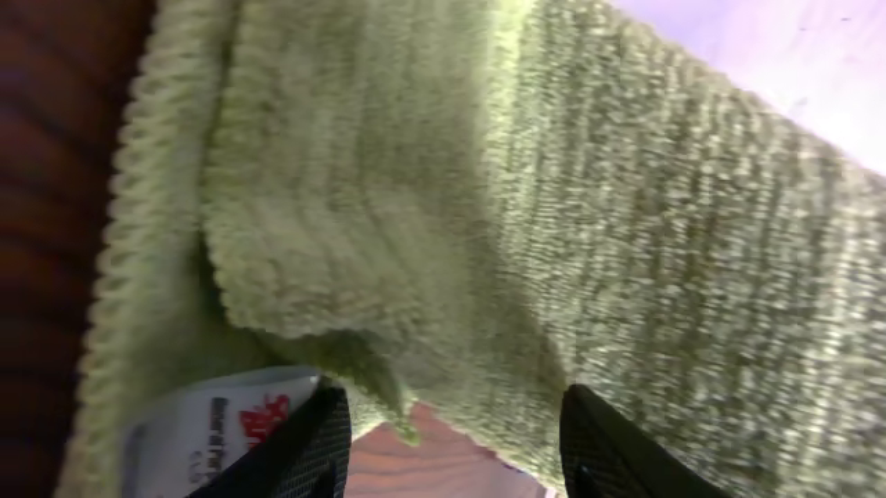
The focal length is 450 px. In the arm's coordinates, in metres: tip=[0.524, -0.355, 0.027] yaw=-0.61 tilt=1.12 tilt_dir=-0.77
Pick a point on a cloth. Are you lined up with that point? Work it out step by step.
Cloth: at (483, 208)
Spot straight below the gripper: (391, 388)
Offset right in the image ≈ 0.026 m
Offset up in the image ≈ 0.034 m
Image right, in the arm's axes = (cos(yaw), sin(yaw)) = (cos(-0.61), sin(-0.61)) = (0.820, -0.573)
Image up, in the arm's axes = (-sin(yaw), cos(yaw)) = (0.573, 0.820)
Move = offset right × image right + offset up × image up = 0.026 × (0.820, -0.573) + 0.034 × (0.573, 0.820) = (0.041, 0.013) m
Goal = tip + move = (0.524, -0.355) + (0.041, 0.013) = (0.565, -0.342) m
Distance to move = √(0.041² + 0.013²) = 0.043 m
Lined up (within 0.02 m)? 0.043 ≥ 0.02, so no
